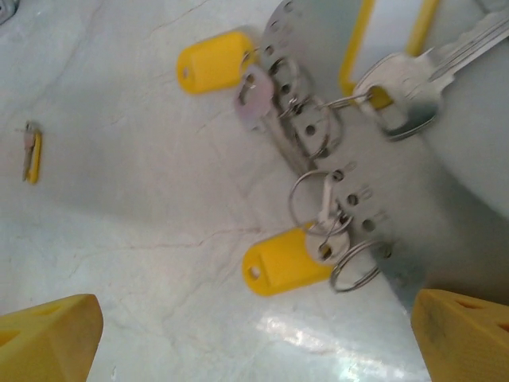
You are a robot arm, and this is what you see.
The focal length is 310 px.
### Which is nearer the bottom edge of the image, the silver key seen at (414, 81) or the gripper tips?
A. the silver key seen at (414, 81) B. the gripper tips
B

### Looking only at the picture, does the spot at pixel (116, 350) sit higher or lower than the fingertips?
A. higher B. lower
B

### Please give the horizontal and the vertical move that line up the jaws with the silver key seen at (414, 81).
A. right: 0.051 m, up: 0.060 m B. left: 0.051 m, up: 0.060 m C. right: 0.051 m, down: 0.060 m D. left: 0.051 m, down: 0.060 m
A

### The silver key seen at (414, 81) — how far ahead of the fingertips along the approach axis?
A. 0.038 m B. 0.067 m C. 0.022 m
A

